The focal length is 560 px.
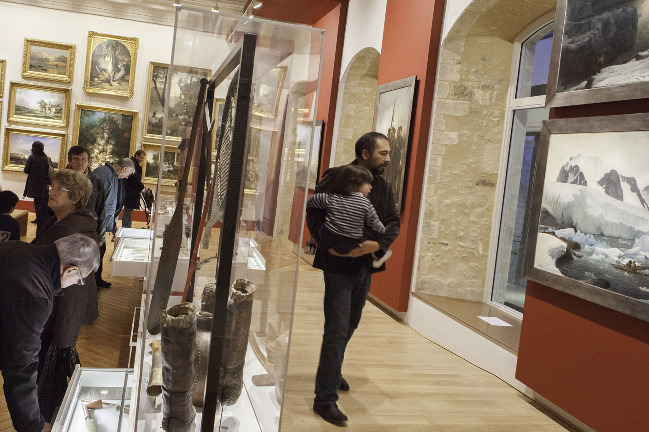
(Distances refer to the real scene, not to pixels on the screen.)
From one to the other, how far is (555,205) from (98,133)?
12.3 meters

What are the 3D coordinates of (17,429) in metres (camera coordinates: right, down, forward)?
(-1.36, 0.95, 2.48)

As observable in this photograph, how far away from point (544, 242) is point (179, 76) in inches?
135

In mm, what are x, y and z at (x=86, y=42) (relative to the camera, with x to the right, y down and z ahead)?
(-5925, -4327, 13718)

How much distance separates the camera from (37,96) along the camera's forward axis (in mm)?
13568

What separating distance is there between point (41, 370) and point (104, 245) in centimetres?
281

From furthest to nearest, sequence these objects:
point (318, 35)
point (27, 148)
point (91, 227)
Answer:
point (27, 148), point (91, 227), point (318, 35)

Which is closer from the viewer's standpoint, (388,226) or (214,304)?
(214,304)

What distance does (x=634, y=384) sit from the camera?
11.9ft

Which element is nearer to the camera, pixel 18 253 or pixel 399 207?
pixel 18 253

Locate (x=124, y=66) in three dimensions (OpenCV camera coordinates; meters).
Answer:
(-5.04, -3.79, 13.94)

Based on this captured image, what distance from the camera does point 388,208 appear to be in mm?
3962

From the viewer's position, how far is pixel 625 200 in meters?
3.77

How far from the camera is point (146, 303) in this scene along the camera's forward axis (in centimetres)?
208

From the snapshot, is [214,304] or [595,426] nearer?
[214,304]

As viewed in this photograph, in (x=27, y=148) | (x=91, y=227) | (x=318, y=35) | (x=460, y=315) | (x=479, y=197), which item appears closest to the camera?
(x=318, y=35)

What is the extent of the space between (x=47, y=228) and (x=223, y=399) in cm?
211

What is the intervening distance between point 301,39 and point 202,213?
758 mm

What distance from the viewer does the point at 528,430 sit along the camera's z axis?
4.12m

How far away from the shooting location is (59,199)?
3383 mm

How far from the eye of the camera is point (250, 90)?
1964mm

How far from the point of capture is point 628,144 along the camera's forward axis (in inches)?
149

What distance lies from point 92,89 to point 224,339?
13.3m
